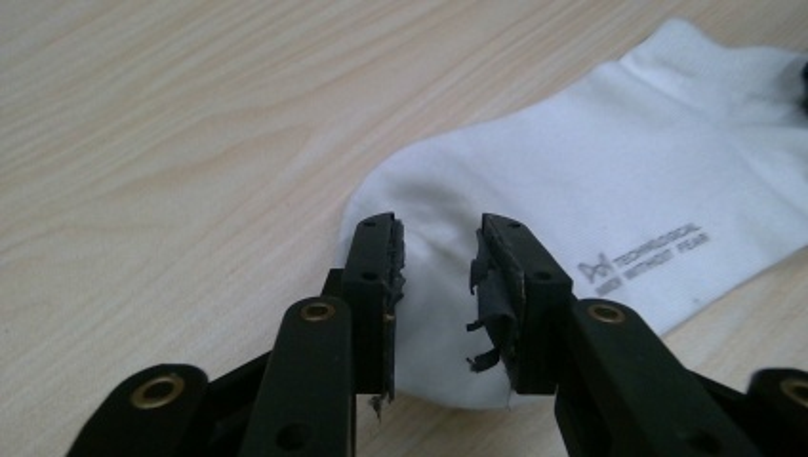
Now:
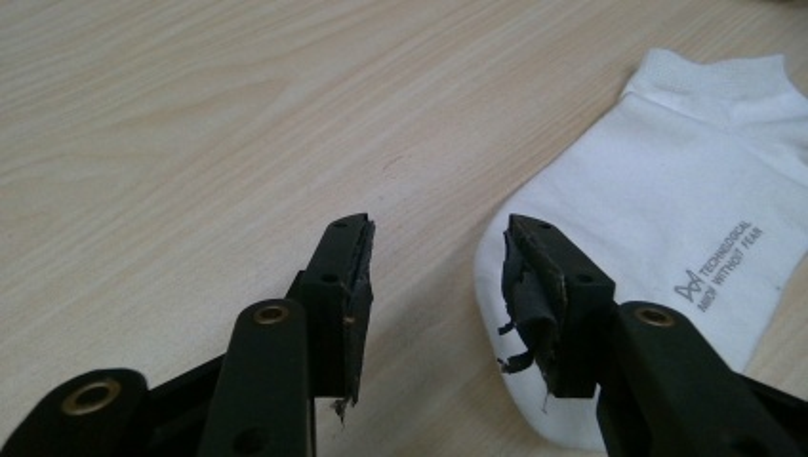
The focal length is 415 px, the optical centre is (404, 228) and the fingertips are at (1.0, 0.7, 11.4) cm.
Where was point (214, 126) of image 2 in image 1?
[230, 188]
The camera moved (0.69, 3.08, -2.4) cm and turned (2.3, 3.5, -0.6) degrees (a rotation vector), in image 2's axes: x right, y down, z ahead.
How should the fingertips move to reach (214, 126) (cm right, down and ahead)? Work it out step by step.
Same point in image 1: (230, 188)
Lens distortion: small
Without the rotation = (230, 188) rotated by (-2.3, -3.5, 0.6) degrees = (200, 202)
Disparity in y = 202 - 126 = 76 px
Pixels from centre = 202 - 228 = -26 px
Depth = (focal length * move down - pixels from centre * move ahead) / disparity = (415 * 3.08 - (-26) * (-2.4)) / 76 = (1278.2 - 62.4) / 76 = 1215.8 / 76 = 16.0 cm
Right of the camera = (x - centre x) * depth / focal length = (214 - 404) * 16.0 / 415 = -7.3 cm
Down from the camera = (y - centre y) * depth / focal length = (126 - 228) * 16.0 / 415 = -3.9 cm
Offset = (right, down, depth) - fingertips = (-7.3, -3.9, 16.0) - (1.0, 0.7, 11.4) = (-8.3, -4.6, 4.6) cm
Would closing now pinch that exact spot? no
